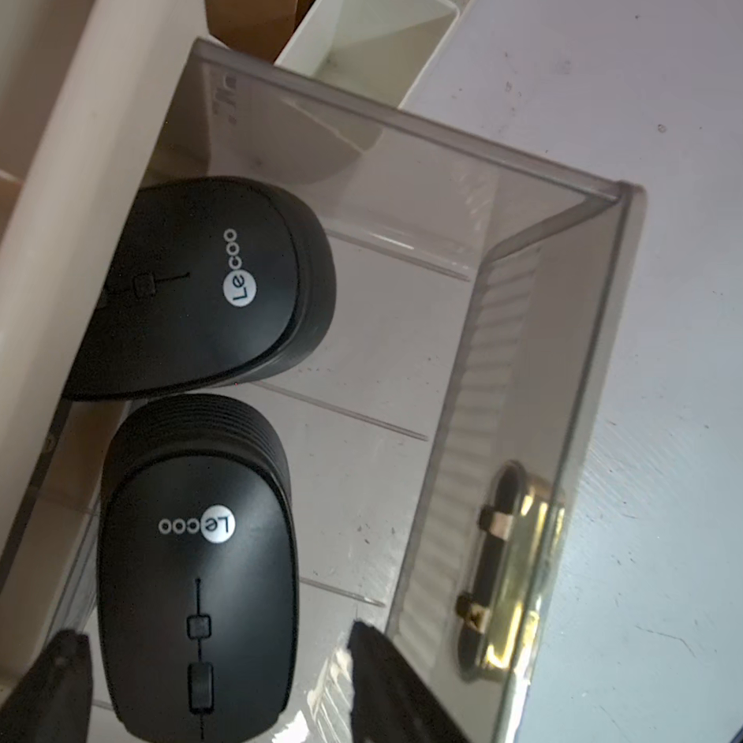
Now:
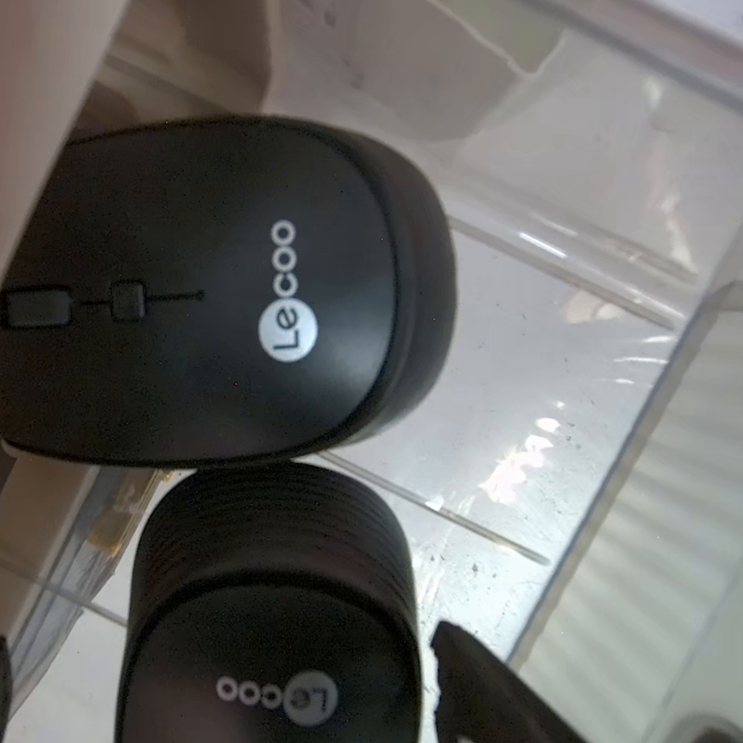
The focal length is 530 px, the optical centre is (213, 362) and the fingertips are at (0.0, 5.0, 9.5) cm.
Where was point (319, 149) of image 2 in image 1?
[235, 190]
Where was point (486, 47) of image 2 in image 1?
[340, 139]
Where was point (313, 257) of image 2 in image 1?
[248, 246]
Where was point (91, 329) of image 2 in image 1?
[123, 306]
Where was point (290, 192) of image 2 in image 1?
[221, 212]
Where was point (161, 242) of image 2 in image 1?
[161, 248]
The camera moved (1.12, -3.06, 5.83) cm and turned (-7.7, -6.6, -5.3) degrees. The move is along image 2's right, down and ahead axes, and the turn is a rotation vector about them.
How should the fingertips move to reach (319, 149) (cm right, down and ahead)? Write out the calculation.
In image 1: (235, 190)
Lens distortion: small, but non-square pixels can throw off triangulation
Estimated depth: about 8.8 cm
Right of the camera: about 1.8 cm
Down from the camera: about -3.3 cm
From the fingertips = (right, down, depth) - fingertips = (1.8, -3.3, 8.8) - (0.0, 5.0, 9.5) = (1.8, -8.3, -0.7) cm
Between the fingers? no
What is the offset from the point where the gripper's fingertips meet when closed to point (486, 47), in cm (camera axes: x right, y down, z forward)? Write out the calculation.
In image 1: (340, 139)
Lens distortion: small, but non-square pixels can throw off triangulation
Estimated depth: about 18.0 cm
Right of the camera: about 9.3 cm
Down from the camera: about -10.0 cm
From the fingertips = (right, down, depth) - fingertips = (9.3, -10.0, 18.0) - (0.0, 5.0, 9.5) = (9.3, -15.0, 8.5) cm
Between the fingers? no
